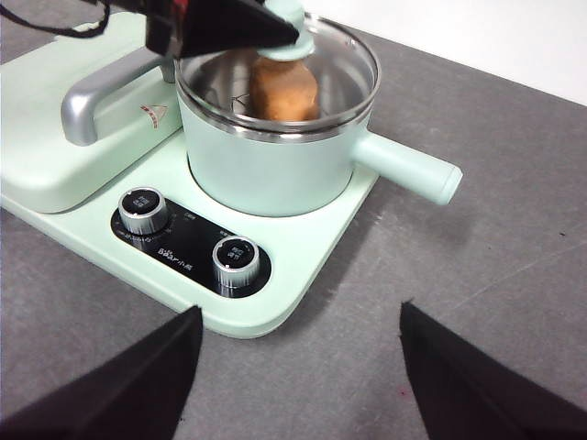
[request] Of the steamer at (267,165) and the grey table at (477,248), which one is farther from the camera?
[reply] The grey table.
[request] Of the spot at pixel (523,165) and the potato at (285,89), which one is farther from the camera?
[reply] The spot at pixel (523,165).
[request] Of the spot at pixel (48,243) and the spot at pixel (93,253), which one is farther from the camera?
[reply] The spot at pixel (48,243).
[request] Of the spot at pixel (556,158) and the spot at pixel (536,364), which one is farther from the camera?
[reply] The spot at pixel (556,158).
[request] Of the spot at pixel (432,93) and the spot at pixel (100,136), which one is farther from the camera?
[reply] The spot at pixel (432,93).
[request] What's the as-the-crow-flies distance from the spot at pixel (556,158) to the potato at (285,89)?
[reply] ~386mm.
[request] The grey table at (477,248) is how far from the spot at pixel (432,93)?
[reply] ~275mm.
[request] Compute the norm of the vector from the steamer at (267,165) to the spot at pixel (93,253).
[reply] ~146mm.
